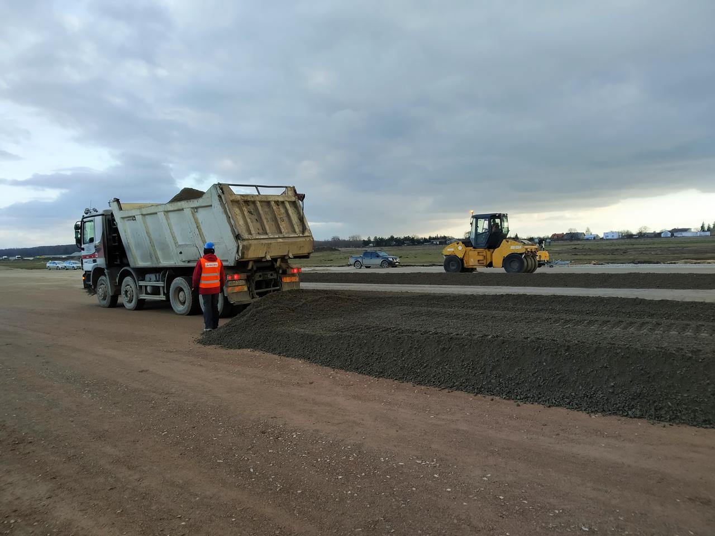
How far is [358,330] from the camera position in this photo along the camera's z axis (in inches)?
338

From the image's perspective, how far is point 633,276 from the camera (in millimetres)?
18703

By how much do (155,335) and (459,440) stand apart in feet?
25.6

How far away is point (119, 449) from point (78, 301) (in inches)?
630

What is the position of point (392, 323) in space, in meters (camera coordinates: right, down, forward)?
(0.64, 1.01, 9.00)

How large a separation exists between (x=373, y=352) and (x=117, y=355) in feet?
14.4

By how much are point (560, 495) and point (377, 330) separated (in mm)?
5079

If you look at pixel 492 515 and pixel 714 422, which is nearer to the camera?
pixel 492 515

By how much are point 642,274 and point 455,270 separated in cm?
862

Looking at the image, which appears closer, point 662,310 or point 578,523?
point 578,523

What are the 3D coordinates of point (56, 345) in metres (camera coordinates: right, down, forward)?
(-5.64, 1.46, 9.29)

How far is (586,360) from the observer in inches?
232

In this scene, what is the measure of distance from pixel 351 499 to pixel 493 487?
1036mm

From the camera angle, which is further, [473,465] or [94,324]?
[94,324]

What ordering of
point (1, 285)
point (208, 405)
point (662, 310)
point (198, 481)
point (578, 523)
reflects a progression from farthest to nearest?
point (1, 285) > point (662, 310) > point (208, 405) > point (198, 481) > point (578, 523)

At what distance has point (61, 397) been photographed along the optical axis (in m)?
6.02

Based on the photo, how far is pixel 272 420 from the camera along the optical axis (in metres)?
5.15

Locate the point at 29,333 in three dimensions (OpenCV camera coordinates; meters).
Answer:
(-7.15, 1.43, 10.82)

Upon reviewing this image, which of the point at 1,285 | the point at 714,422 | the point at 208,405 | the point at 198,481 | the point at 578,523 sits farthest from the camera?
the point at 1,285

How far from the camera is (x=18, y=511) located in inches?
136

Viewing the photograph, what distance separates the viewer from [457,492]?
140 inches

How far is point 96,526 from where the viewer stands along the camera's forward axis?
3232 millimetres

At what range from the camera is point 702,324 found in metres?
8.37
